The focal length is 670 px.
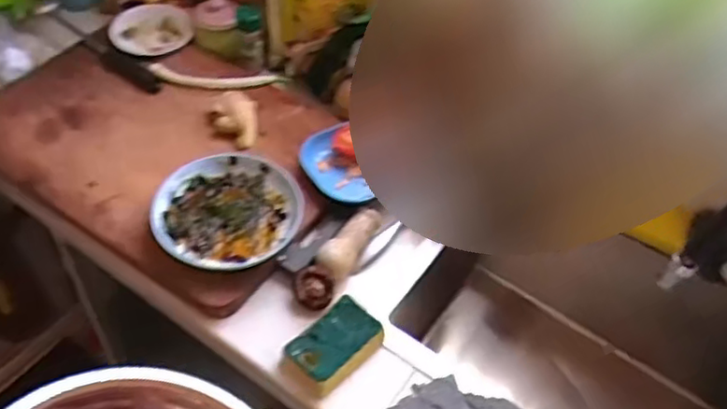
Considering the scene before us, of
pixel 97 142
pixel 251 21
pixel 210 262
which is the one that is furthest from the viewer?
pixel 251 21

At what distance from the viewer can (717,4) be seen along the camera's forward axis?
0.834m

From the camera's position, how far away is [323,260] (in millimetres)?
811

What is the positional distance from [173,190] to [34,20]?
45.6 centimetres

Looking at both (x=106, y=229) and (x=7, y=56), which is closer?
(x=106, y=229)

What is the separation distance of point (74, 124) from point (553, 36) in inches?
28.67

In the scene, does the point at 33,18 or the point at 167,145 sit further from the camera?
the point at 33,18

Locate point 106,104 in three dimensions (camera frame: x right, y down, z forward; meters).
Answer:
(-0.370, -0.144, 0.957)

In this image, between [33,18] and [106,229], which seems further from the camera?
[33,18]

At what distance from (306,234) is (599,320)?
1.702ft

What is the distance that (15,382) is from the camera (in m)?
1.475

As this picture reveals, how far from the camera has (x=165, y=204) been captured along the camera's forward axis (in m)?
0.822

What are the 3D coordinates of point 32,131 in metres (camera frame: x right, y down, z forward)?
(-0.450, -0.100, 0.905)

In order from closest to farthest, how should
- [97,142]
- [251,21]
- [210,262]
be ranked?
[210,262], [97,142], [251,21]

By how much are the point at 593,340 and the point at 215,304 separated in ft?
1.957

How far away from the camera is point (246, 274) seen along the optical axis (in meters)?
0.792

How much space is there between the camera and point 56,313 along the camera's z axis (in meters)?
1.573

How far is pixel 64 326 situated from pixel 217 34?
0.871 meters

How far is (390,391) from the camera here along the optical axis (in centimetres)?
74.2

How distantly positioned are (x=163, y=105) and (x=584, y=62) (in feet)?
2.095

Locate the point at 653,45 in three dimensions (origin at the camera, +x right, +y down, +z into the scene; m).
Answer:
(0.405, -0.222, 0.929)

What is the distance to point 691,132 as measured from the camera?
3.179 ft

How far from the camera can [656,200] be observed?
104.4 centimetres
